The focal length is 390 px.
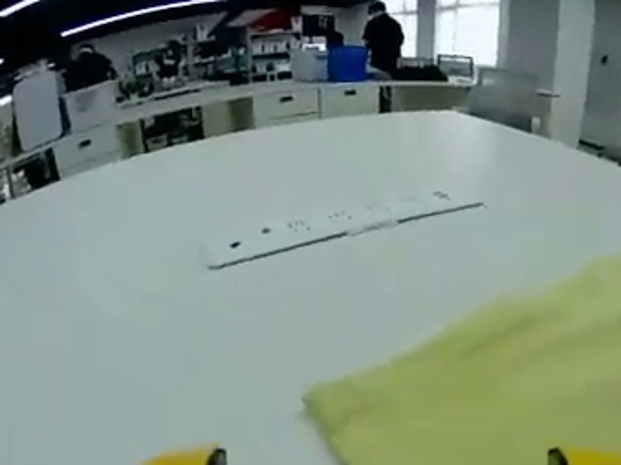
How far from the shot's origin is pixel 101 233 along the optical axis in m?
0.420

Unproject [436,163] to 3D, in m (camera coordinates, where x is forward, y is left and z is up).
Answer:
(0.540, -0.181, 0.104)

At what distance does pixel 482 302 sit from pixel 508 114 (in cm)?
266.0

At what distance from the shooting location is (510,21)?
362.9 centimetres

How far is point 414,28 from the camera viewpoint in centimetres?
606.5

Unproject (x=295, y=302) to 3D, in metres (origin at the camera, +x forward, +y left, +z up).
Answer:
(0.260, 0.010, -0.047)

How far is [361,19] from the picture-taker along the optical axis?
21.394ft

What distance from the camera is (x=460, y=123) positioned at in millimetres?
851

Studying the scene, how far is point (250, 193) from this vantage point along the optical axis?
46.8 centimetres

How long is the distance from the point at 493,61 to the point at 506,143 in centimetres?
512.7

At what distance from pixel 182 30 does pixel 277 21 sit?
5.381 ft

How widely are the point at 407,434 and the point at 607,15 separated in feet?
18.257

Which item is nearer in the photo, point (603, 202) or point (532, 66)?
point (603, 202)

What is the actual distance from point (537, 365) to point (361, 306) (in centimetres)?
11.8

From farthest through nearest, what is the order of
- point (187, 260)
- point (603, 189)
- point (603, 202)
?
1. point (603, 189)
2. point (603, 202)
3. point (187, 260)

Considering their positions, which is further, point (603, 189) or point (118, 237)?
point (603, 189)

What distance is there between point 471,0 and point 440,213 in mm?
6144

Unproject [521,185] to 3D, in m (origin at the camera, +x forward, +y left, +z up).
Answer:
(0.451, -0.271, 0.069)

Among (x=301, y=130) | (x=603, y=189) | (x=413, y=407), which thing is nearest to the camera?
(x=413, y=407)

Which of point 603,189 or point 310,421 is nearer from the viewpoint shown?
point 310,421

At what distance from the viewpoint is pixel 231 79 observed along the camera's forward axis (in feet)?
17.179

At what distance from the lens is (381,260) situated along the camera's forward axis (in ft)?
0.984

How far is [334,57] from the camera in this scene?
237.6 cm
